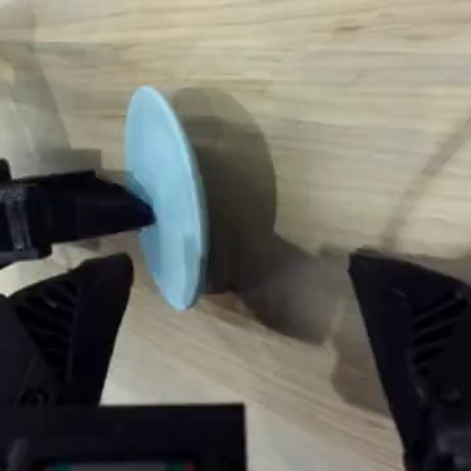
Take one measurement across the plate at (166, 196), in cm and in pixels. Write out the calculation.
Actual size ≈ 10.9 cm
Edges: (141, 87), (193, 304)
Size in pixels = sqrt((193 - 141)^2 + (304 - 87)^2) = 223 px
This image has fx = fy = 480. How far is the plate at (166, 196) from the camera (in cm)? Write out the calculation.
Depth = focal length * actual size / size in pixels = 480 * 10.9 / 223 = 23.5 cm
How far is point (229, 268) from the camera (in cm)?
26.1
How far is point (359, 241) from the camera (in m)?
0.212
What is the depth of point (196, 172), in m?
0.199
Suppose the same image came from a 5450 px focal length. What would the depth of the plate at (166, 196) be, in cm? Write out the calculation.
Depth = focal length * actual size / size in pixels = 5450 * 10.9 / 223 = 266.4 cm
